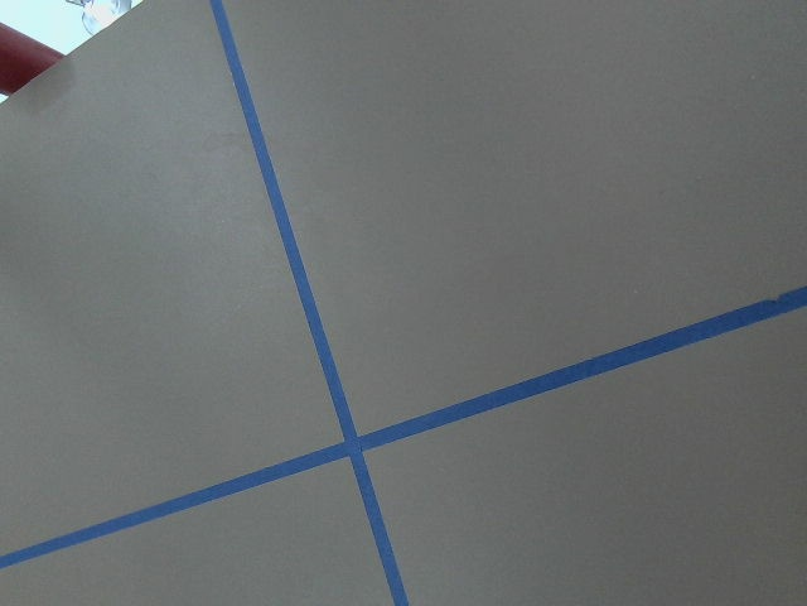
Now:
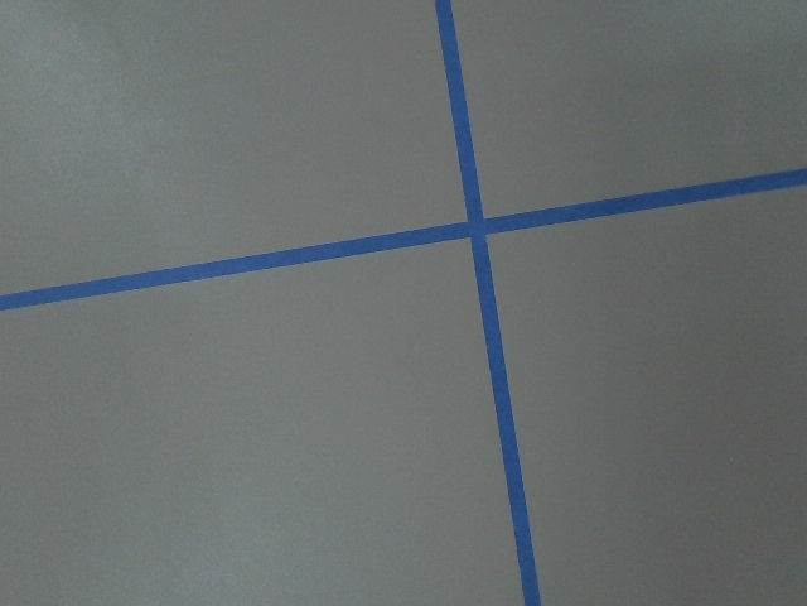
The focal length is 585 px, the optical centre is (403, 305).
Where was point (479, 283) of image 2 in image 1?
[365, 498]
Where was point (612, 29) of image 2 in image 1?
[434, 240]
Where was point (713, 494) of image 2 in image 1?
out of view
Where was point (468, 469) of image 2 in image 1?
out of view
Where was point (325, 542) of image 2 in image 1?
out of view
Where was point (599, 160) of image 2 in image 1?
[447, 365]
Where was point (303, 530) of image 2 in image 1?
out of view
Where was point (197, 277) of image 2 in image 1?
[150, 517]
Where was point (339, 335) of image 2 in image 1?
[261, 558]
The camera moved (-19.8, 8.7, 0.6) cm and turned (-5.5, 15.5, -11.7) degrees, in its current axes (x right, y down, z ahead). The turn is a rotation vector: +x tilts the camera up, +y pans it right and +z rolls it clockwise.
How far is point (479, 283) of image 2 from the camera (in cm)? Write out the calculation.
In image 1: (365, 498)
Lens distortion: small
Corrected for the turn = (365, 498) rotated by (5.5, -15.5, 11.7) degrees = (168, 419)
Shift in x = 168 − 479 = -311 px
Pixels from centre = 168 − 403 = -235 px
Depth = (focal length × move right − pixels from centre × move ahead) / shift = (585 × (-19.8) − (-235) × 0.6) / (-311) = (-11583 − (-141)) / (-311) = -11442 / (-311) = 36.8 cm
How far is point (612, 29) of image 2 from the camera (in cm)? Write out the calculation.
In image 1: (434, 240)
Lens distortion: small
Corrected for the turn = (434, 240) rotated by (5.5, -15.5, 11.7) degrees = (293, 172)
Shift in x = 293 − 612 = -319 px
Pixels from centre = 293 − 403 = -110 px
Depth = (focal length × move right − pixels from centre × move ahead) / shift = (585 × (-19.8) − (-110) × 0.6) / (-319) = (-11583 − (-66)) / (-319) = -11517 / (-319) = 36.1 cm
